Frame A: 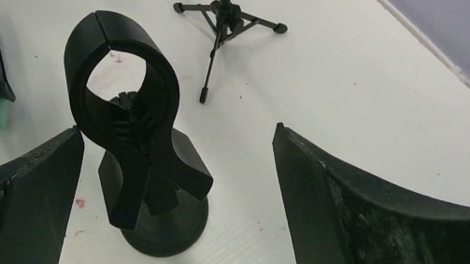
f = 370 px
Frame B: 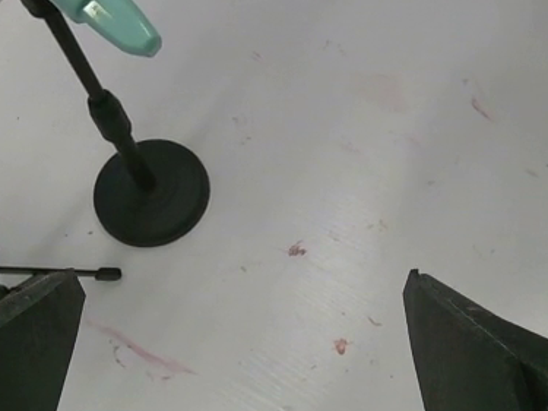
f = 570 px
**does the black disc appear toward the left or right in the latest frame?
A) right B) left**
B

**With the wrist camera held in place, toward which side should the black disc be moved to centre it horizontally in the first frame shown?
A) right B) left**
A

